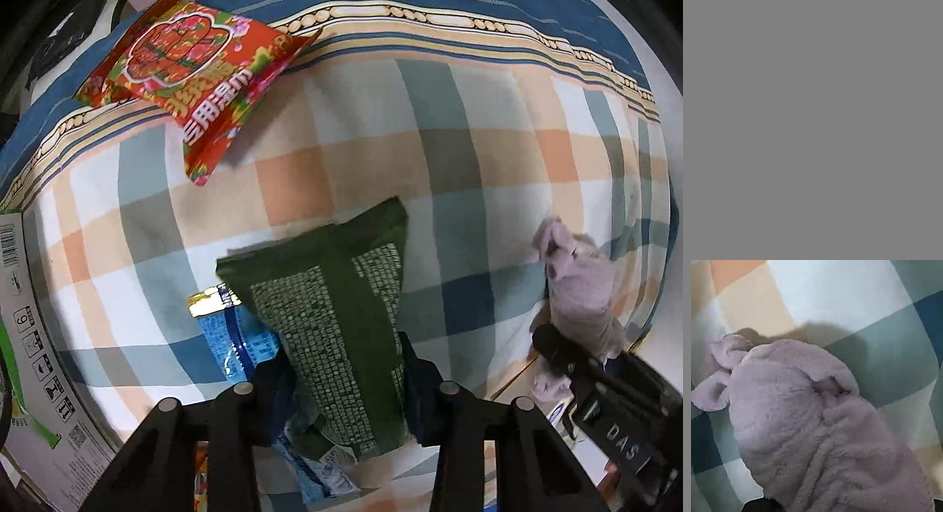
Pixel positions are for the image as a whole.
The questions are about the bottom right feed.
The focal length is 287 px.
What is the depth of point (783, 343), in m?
0.099
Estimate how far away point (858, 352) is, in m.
0.099
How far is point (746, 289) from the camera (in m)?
0.106
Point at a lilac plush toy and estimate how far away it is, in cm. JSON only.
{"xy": [820, 449], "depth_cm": 9.1}
